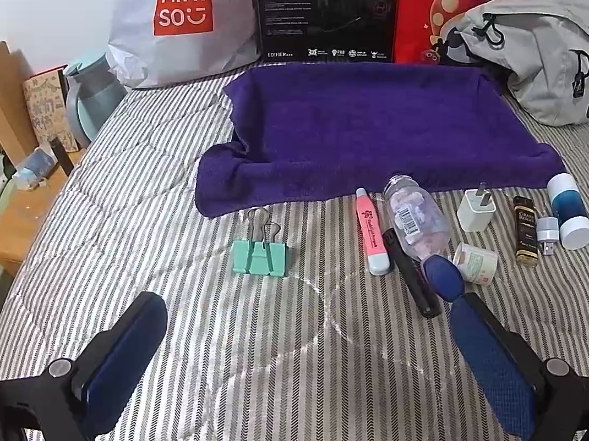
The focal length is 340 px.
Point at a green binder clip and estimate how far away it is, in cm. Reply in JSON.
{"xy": [264, 257], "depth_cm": 26.1}
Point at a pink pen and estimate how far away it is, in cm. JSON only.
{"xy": [377, 257], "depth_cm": 25.9}
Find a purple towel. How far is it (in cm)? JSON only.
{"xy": [319, 132], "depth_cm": 37.9}
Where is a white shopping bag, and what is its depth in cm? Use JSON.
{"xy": [184, 8], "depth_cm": 38.2}
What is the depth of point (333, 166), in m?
0.293
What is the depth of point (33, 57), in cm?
57.3
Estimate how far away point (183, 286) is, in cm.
25.5
